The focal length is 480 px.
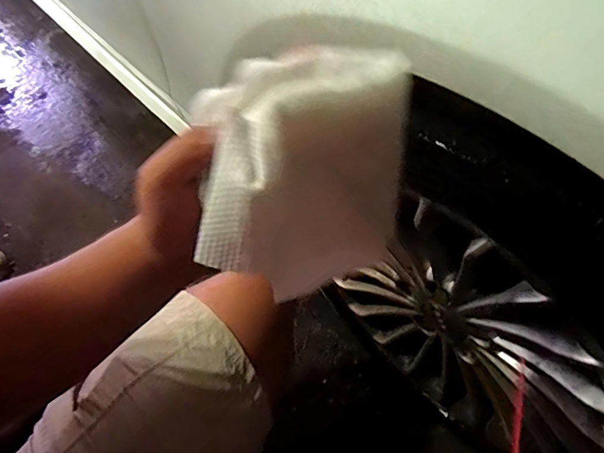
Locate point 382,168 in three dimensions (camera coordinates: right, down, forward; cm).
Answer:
(5.4, -3.8, 31.8)

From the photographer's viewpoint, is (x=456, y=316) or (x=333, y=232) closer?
(x=333, y=232)

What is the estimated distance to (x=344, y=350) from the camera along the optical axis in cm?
92.3

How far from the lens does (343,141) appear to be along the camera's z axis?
0.305 meters

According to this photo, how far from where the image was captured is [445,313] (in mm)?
603

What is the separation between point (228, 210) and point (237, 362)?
323mm

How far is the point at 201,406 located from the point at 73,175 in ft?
2.955

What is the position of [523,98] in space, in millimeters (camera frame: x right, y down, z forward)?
(132, -77, 285)

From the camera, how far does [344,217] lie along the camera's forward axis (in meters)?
0.328

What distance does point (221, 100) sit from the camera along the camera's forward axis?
296 mm

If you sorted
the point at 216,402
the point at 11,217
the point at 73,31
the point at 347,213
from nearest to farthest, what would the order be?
the point at 347,213
the point at 216,402
the point at 11,217
the point at 73,31

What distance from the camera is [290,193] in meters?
0.310

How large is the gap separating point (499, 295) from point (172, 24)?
548 millimetres

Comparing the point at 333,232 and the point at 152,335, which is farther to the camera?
the point at 152,335

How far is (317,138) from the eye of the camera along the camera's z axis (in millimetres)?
302

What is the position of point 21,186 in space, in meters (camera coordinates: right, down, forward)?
(-0.730, -0.105, 1.241)

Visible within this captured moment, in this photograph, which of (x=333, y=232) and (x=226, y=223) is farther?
(x=333, y=232)

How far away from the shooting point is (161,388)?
1.749ft

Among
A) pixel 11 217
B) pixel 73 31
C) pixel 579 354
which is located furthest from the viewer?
pixel 73 31

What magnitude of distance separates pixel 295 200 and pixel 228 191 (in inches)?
2.04

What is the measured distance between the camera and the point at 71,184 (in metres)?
1.230

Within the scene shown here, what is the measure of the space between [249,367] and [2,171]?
1076 millimetres

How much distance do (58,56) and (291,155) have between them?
1.481 m
